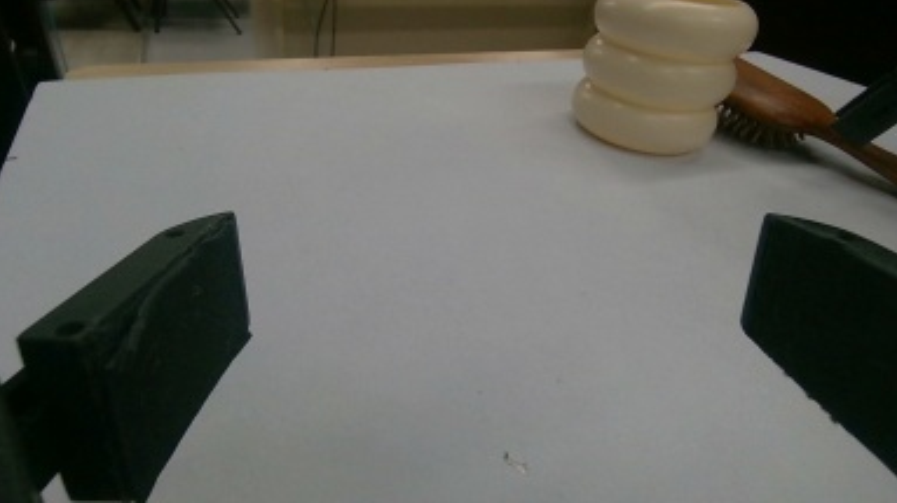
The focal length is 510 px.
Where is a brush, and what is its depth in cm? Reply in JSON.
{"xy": [783, 111], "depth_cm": 36.5}
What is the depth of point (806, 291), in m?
0.08
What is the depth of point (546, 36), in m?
1.86
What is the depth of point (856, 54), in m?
1.07
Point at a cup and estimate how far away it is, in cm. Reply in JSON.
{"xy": [663, 66], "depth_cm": 32.2}
